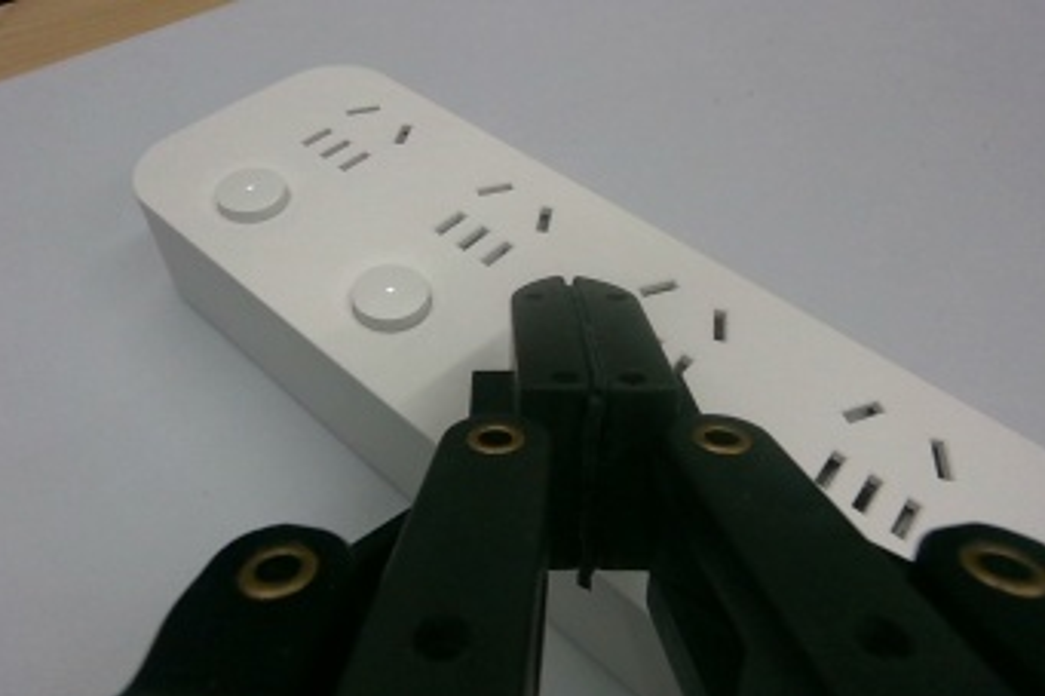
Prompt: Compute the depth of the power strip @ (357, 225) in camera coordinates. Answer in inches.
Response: The depth is 5.4 inches.

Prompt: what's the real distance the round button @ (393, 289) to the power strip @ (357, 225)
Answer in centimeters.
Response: 2.2 centimeters

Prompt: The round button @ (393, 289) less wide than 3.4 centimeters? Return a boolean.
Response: True

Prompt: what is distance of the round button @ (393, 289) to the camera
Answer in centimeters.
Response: It's 12.5 centimeters away.

